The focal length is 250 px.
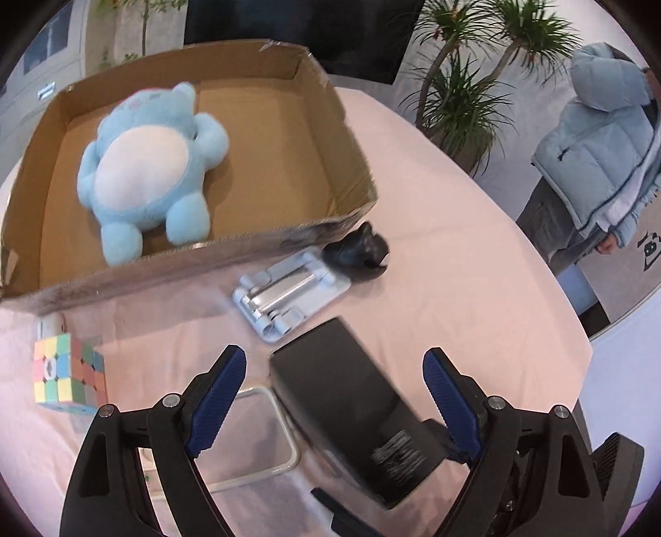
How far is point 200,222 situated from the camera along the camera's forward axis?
0.222 meters

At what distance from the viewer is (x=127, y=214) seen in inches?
7.01

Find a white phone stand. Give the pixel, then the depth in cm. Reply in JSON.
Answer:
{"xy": [289, 293], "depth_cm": 24.8}

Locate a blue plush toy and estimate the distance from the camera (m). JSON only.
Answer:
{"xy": [149, 169], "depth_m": 0.174}

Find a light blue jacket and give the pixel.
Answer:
(599, 165)

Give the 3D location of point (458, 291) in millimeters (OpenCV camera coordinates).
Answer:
(169, 15, 317)

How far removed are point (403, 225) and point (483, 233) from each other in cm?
19.4

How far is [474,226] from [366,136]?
311 millimetres

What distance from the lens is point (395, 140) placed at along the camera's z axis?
1.853ft

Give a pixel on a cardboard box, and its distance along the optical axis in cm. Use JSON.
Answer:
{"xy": [289, 244], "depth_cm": 25.7}

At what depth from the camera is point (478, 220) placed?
1.471ft

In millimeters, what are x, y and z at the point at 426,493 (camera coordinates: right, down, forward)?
(87, 197, 167)

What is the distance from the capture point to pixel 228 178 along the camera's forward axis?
0.930 feet

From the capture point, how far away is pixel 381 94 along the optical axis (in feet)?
4.238

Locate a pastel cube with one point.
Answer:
[66, 376]

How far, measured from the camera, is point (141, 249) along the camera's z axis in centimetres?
20.0

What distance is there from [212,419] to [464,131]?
5.176ft

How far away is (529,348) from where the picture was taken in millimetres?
297

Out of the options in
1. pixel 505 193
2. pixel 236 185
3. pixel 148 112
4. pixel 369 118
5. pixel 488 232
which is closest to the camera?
pixel 148 112

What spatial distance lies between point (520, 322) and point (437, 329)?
0.179 m

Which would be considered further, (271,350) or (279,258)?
(279,258)

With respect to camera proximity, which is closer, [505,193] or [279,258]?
[279,258]
